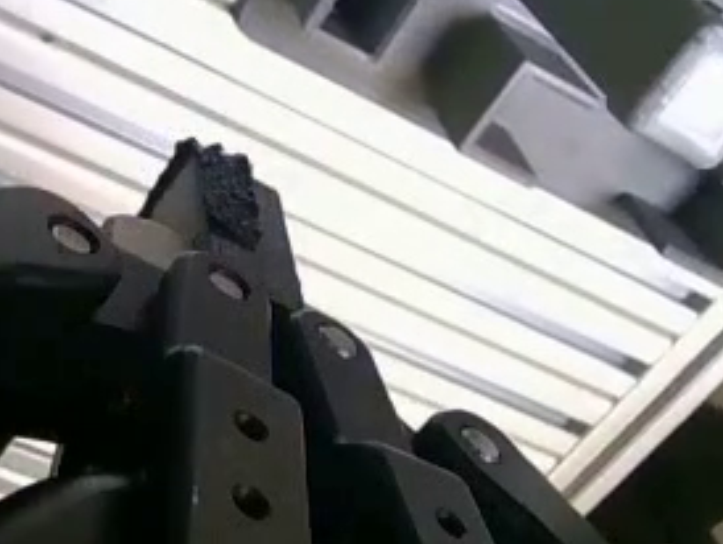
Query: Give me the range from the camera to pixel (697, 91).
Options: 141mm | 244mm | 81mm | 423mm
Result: 244mm
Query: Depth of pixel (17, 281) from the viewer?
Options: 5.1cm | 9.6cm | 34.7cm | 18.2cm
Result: 9.6cm
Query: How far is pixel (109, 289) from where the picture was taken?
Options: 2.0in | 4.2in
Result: 4.2in
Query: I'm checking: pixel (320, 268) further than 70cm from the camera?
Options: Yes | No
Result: No
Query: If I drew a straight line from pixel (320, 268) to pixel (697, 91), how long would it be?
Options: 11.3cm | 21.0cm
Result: 21.0cm
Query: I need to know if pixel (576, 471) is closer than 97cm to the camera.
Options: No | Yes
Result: Yes
